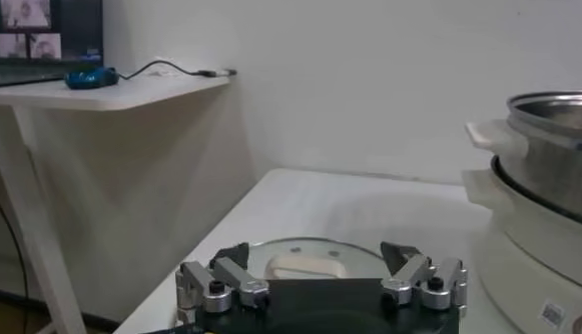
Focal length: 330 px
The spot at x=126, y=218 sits 1.029 metres from the camera.
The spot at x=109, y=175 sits 0.990 metres from the camera.
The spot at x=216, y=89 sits 0.785 metres from the camera.
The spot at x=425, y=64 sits 0.625 metres from the camera.
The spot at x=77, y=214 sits 1.100 metres from the camera.
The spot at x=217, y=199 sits 0.891 metres from the camera.
